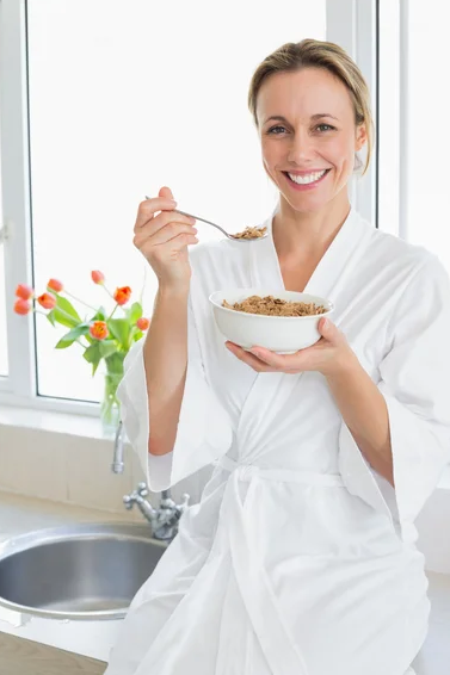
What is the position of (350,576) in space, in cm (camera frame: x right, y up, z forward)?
(20, -37, 135)

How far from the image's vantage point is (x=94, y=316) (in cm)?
233

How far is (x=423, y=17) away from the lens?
1903 mm

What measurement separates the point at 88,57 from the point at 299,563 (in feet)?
5.61

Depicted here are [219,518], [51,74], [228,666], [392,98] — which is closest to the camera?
[228,666]

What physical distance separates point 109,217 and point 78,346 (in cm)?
41

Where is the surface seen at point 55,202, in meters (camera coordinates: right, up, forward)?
(-0.51, 0.41, 2.62)

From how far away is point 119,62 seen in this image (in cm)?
244

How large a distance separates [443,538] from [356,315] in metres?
0.68

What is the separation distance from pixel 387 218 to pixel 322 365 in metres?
0.90

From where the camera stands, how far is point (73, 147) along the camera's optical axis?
257cm

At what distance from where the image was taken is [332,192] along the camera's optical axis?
4.80ft

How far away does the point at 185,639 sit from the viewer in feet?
4.25

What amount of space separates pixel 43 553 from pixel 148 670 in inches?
34.6

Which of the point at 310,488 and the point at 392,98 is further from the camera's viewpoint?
the point at 392,98

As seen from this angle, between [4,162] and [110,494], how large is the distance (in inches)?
41.7

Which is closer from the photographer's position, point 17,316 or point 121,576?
point 121,576

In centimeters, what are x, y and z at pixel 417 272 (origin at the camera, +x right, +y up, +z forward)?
(32, 11, 144)

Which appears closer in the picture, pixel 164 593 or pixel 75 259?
pixel 164 593

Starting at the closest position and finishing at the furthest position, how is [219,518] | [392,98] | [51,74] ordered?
1. [219,518]
2. [392,98]
3. [51,74]

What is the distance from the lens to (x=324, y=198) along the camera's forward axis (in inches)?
57.4

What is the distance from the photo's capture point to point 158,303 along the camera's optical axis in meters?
1.45

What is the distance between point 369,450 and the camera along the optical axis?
136cm
